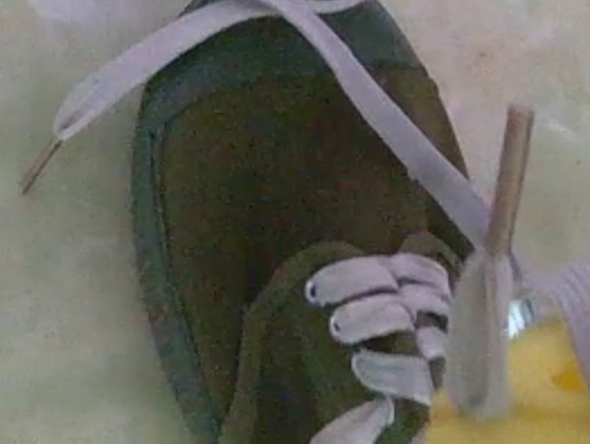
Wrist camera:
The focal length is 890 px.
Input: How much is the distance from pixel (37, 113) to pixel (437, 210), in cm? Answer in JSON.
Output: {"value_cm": 11.1}
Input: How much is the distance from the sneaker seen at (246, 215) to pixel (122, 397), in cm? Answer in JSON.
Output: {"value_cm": 5.7}
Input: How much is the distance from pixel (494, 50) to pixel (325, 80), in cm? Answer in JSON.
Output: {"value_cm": 11.3}
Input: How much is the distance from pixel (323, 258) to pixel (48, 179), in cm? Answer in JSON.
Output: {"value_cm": 7.9}
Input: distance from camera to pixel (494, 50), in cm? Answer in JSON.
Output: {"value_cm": 33.4}
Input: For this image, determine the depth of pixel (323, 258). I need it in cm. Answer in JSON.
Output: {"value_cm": 21.9}
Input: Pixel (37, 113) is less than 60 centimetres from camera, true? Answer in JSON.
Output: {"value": true}
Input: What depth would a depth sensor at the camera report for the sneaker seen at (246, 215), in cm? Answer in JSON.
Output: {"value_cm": 22.8}
